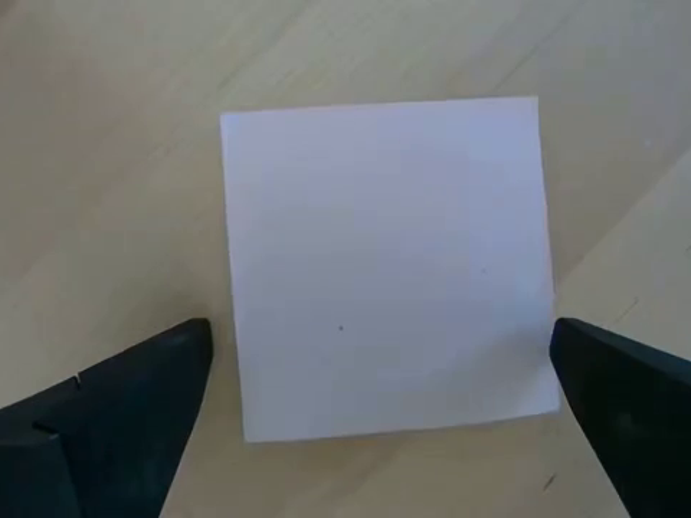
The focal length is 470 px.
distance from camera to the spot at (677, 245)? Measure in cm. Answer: Roughly 12.3 centimeters
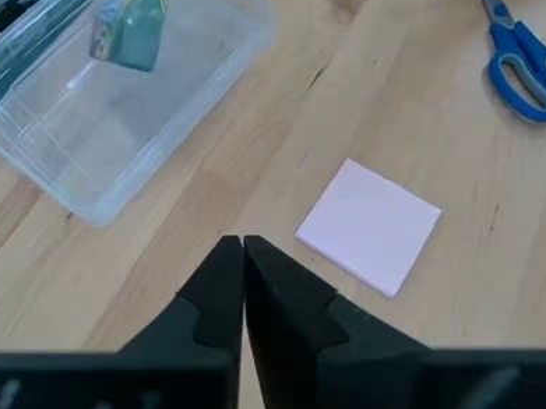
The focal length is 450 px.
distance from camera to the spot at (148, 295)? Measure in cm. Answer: Roughly 31.0 centimeters
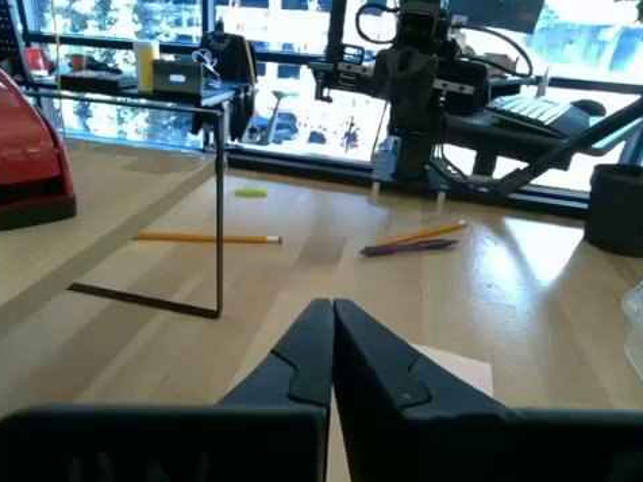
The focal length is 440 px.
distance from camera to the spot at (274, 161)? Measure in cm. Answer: Roughly 80.8 centimeters
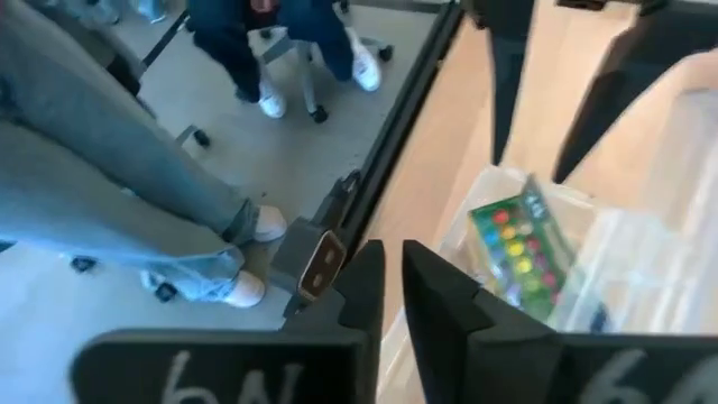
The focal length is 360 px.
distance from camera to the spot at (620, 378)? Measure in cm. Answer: Roughly 3.6 centimeters
